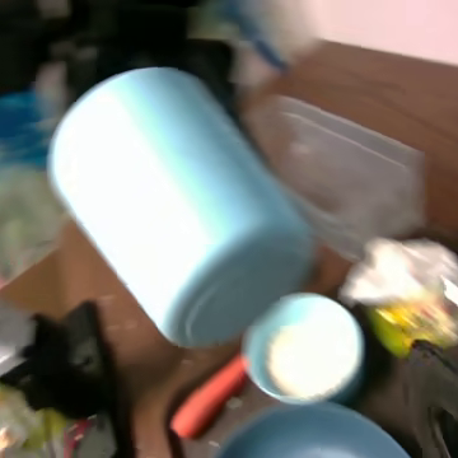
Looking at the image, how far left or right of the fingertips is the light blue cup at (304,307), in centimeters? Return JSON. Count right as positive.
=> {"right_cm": 12.1}
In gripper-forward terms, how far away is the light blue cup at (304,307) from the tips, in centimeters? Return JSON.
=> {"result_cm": 31.4}
